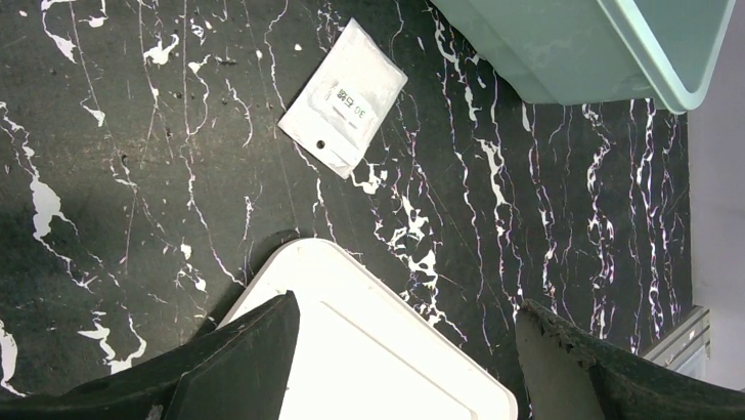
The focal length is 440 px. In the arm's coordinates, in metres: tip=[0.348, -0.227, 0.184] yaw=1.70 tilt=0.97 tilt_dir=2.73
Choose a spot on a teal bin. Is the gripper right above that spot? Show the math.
Teal bin: at (579, 51)
Going straight down, the gripper lands at: (249, 257)
Gap right in the image ≈ 0.186 m
Gap up in the image ≈ 0.136 m
Image right, in the arm's axes = (cos(yaw), sin(yaw)) = (cos(1.70), sin(1.70)) = (-0.129, 0.992)
Image up, in the arm's axes = (-sin(yaw), cos(yaw)) = (-0.992, -0.129)
Move = gap right · image right + gap up · image up = 0.186 · (-0.129, 0.992) + 0.136 · (-0.992, -0.129) = (-0.159, 0.167) m
Target = tip + move = (0.348, -0.227) + (-0.159, 0.167) = (0.189, -0.060) m
Length of the move = √((-0.159)² + 0.167²) = 0.231 m
Lined up (within 0.02 m)? 0.231 ≥ 0.02, so no
